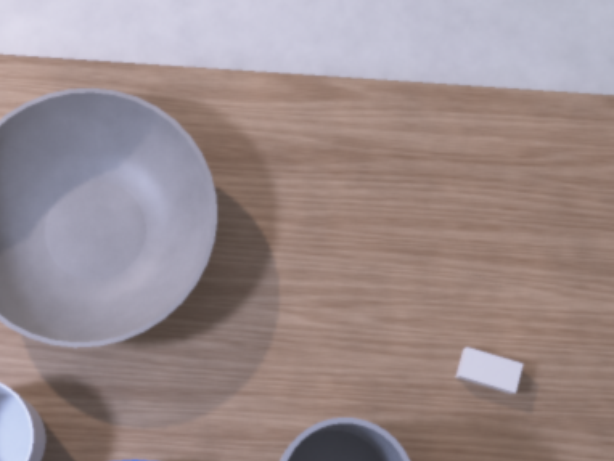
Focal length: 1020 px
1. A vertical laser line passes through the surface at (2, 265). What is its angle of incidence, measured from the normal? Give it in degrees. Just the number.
45
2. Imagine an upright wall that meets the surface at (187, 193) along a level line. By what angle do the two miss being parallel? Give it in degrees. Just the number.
42
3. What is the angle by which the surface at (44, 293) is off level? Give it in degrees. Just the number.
35
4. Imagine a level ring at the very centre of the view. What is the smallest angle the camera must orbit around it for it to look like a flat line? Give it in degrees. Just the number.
77
